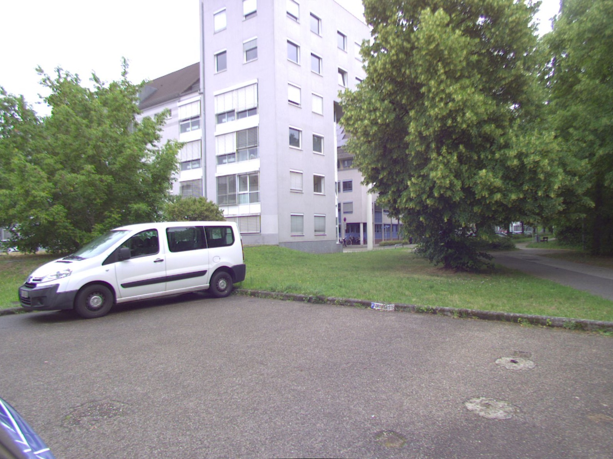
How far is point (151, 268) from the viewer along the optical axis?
8416 mm

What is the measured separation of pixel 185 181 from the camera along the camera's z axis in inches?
1231

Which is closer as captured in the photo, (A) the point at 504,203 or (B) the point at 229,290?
(B) the point at 229,290

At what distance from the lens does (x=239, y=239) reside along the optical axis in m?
10.3

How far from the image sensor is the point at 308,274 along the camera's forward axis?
13.9 m

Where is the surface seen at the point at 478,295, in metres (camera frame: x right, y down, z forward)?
(3.62, 1.36, 7.98)

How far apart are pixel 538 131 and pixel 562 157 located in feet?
5.78

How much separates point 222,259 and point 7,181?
1083 cm

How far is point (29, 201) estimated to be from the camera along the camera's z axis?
13176mm

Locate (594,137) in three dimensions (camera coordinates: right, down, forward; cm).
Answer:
(928, -287, 1215)

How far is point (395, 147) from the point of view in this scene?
13.9 metres

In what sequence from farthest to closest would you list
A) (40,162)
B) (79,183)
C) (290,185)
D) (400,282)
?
(290,185), (40,162), (79,183), (400,282)

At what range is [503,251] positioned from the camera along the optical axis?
2534 centimetres

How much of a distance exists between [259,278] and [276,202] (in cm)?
1373

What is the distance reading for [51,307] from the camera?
7085 mm

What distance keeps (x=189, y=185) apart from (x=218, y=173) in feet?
10.8

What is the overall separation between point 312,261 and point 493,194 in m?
11.2

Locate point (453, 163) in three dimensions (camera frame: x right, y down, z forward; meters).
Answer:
(4.16, -1.80, 10.71)

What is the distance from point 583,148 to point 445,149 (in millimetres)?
5230

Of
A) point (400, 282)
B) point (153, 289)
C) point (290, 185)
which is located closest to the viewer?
point (153, 289)

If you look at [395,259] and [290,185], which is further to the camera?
[290,185]

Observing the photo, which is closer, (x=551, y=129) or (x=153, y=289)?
(x=153, y=289)

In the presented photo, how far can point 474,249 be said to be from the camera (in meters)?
13.5
